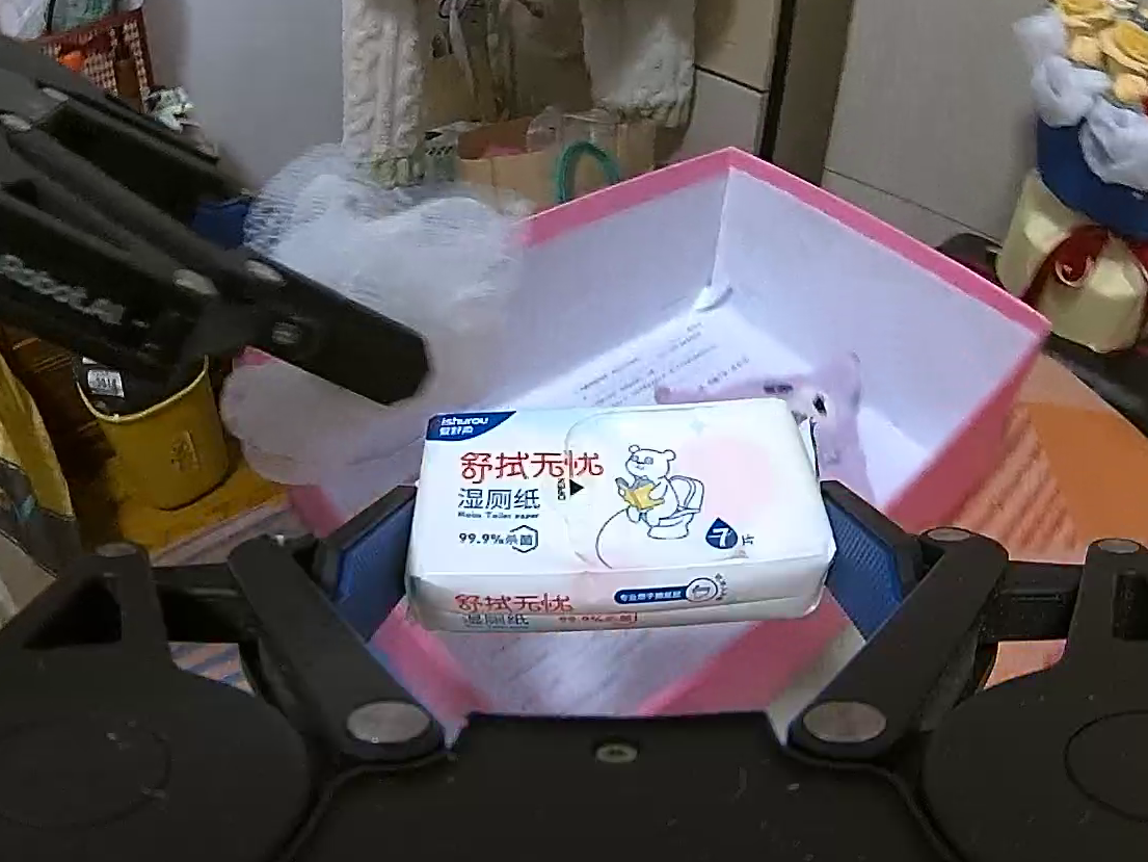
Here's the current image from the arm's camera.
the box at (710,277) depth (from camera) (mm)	472
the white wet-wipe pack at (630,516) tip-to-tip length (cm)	7
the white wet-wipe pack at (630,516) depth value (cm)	12
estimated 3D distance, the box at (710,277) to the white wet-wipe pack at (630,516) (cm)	36
